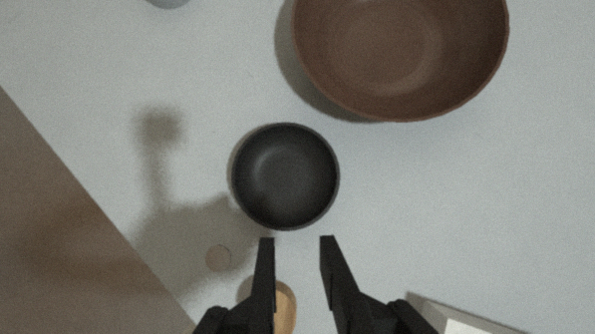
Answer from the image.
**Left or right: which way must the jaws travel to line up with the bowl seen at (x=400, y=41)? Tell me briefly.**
Going by the photo, right.

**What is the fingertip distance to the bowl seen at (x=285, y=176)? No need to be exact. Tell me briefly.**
roughly 125 millimetres

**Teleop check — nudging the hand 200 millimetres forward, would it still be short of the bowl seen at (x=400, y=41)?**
No

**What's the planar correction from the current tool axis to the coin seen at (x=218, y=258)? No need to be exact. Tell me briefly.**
Just 63 millimetres to the left and 73 millimetres down.

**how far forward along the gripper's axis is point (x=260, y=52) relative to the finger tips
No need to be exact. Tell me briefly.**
185 millimetres ahead.

